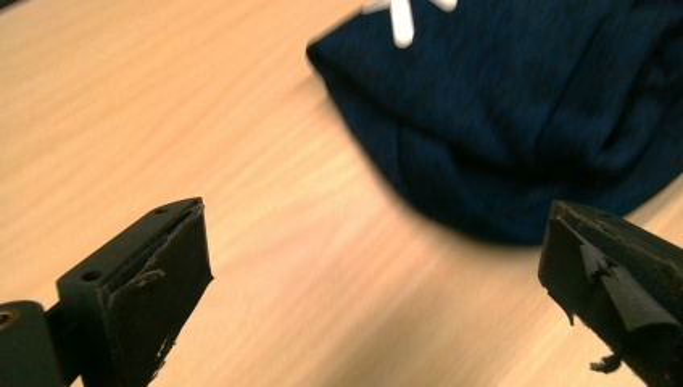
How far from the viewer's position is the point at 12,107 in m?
0.249

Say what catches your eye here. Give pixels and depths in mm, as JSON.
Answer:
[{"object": "garment", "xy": [516, 113], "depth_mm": 166}]

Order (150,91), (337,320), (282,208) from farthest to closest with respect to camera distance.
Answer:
(150,91) > (282,208) > (337,320)

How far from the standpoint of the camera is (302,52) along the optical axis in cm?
24.4

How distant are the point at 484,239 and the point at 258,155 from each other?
131 millimetres

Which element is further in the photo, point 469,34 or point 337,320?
point 469,34

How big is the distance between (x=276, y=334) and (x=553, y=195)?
0.145m

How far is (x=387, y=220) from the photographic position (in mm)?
178

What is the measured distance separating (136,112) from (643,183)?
0.961 ft

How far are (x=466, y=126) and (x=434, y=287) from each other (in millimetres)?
80

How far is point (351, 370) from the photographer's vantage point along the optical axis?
148 millimetres

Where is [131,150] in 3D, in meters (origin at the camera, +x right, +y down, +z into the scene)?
(-0.132, -0.027, 0.217)

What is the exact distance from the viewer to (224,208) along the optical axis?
0.191 meters

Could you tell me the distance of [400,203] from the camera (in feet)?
0.596

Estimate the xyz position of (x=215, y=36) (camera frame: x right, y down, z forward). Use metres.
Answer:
(-0.096, -0.119, 0.263)

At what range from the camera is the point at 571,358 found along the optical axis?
0.462ft

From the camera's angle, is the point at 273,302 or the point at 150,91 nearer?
the point at 273,302

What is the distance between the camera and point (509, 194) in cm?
16.9
